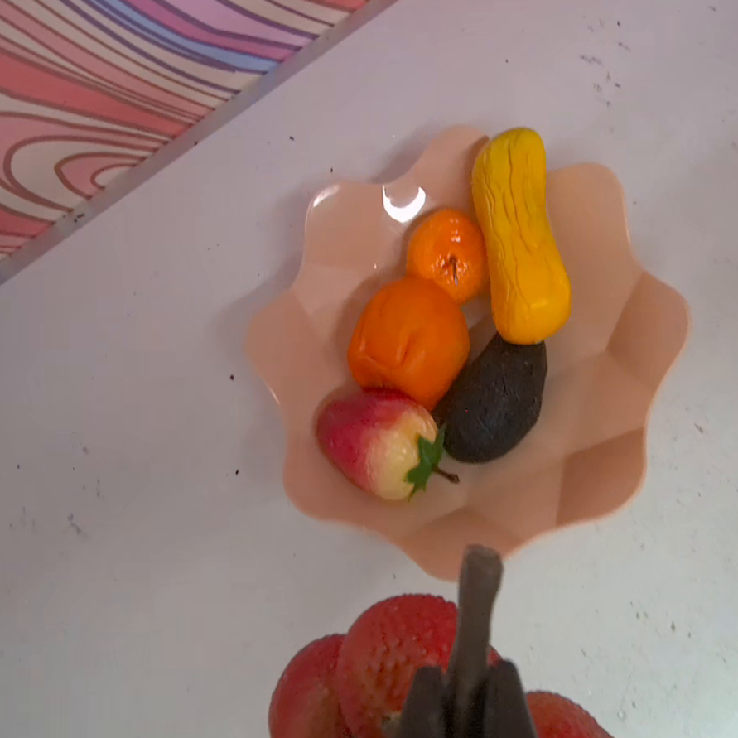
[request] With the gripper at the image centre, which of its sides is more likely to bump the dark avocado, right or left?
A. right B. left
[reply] A.
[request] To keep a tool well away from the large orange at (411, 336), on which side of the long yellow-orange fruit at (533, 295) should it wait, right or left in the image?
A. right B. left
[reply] A.
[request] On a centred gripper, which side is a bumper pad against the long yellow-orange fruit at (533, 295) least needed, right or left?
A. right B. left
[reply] B.
